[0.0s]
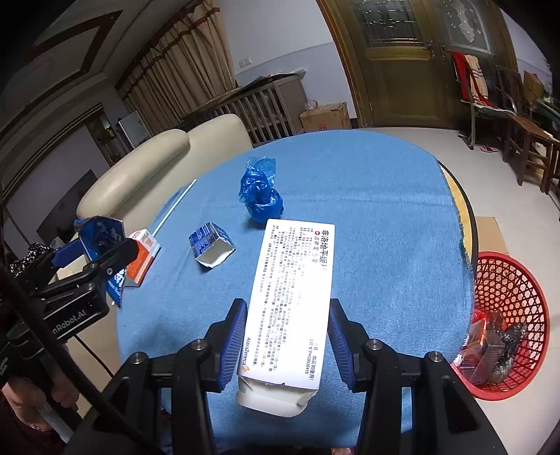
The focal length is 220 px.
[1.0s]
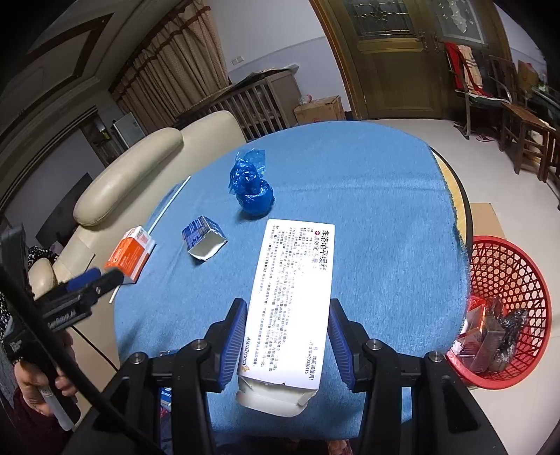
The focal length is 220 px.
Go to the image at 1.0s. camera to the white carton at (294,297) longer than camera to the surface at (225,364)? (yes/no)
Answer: yes
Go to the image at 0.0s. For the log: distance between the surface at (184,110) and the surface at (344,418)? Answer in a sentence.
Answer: Between the surface at (184,110) and the surface at (344,418), the distance is 3.947 metres.
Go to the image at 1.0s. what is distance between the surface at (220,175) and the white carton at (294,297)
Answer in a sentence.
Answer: A straight line from the surface at (220,175) to the white carton at (294,297) would be 0.614 metres long.
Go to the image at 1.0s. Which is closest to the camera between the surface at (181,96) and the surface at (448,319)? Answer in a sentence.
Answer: Of the surface at (181,96) and the surface at (448,319), the shallower in depth is the surface at (448,319).
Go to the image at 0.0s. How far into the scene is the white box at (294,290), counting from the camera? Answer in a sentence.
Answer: The white box at (294,290) appears at a camera distance of 0.119 metres.
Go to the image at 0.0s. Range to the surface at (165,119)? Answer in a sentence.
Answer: The distance between the camera and the surface at (165,119) comes out to 2.975 metres.
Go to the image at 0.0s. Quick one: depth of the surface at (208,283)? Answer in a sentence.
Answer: The surface at (208,283) sits 0.347 metres from the camera.
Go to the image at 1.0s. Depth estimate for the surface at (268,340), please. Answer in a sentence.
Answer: Judging by eye, the surface at (268,340) is 0.107 metres from the camera.
